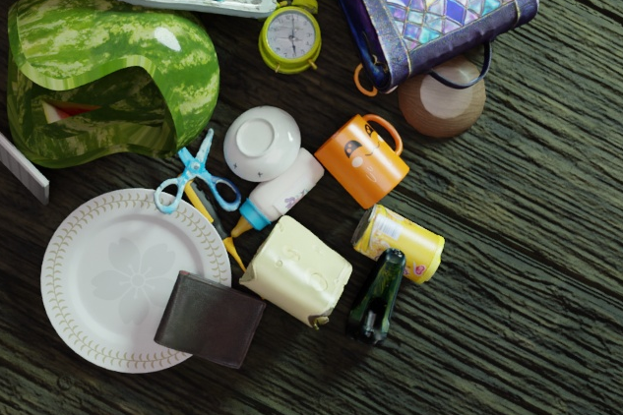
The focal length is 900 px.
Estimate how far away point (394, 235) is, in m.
1.122
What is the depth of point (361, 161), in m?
1.123
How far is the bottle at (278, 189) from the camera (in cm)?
116.3
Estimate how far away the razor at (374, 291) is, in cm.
113.6
